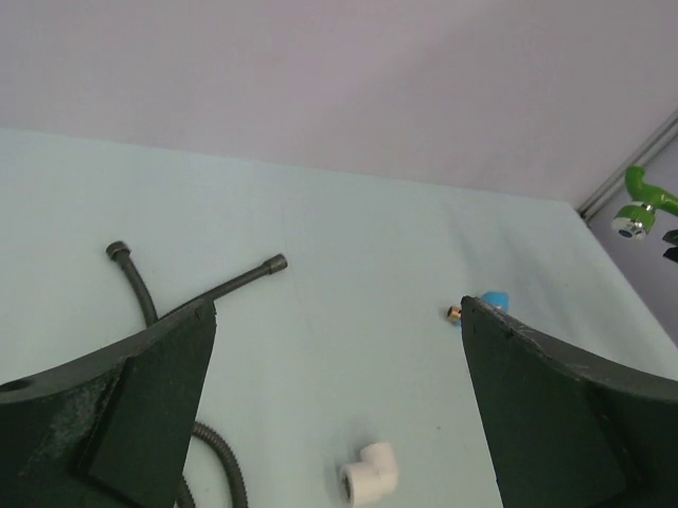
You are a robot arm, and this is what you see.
From where this photo was taken, how far away is the point at x=540, y=36? Say it as you would aloud.
Six hundred thirteen millimetres.
How far from the camera would you say the point at x=296, y=361 is? Say it as you would aloud.
Four hundred seventy-three millimetres.
Tell me the distance from the viewpoint to the point at x=506, y=177. Say it as you would aloud.
Eight hundred thirty-three millimetres.
What's the z-distance of the point at x=117, y=67 from the camera? Say it as you would aloud.
Five hundred thirty-two millimetres.
dist the point at x=0, y=176 to the point at x=506, y=177? Say it as you would aloud.
Eight hundred twenty-four millimetres.
